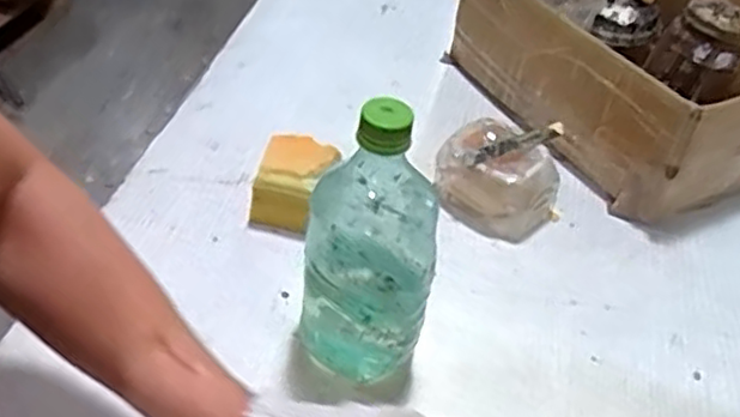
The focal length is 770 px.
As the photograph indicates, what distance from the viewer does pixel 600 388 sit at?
21.91 inches

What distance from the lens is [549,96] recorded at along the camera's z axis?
2.376 ft

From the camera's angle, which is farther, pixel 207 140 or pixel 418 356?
pixel 207 140

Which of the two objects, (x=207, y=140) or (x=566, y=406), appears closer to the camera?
(x=566, y=406)

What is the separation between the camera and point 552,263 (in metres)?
0.640

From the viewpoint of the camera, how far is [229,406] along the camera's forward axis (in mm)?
396

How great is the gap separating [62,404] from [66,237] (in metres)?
0.154

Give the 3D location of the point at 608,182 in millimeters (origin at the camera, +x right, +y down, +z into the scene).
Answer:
(215, -23, 699)

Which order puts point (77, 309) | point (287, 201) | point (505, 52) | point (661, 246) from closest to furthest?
point (77, 309) → point (287, 201) → point (661, 246) → point (505, 52)

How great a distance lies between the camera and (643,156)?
25.95 inches

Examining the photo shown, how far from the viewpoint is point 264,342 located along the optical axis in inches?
22.00

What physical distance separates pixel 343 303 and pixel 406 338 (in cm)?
4.9

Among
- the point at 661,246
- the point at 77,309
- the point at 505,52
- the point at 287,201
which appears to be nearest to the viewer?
the point at 77,309

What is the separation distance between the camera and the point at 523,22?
2.420 ft

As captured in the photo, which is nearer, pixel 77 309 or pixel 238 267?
pixel 77 309

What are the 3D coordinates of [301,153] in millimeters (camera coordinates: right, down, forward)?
(-56, -44, 629)

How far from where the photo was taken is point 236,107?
758 millimetres

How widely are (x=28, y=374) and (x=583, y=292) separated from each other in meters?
0.414

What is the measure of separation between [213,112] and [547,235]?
0.340 m

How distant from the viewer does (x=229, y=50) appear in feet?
2.652

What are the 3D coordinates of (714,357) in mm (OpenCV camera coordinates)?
(258, 112, 583)

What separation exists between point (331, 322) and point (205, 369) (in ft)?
0.401

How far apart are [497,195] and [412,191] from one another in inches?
6.57
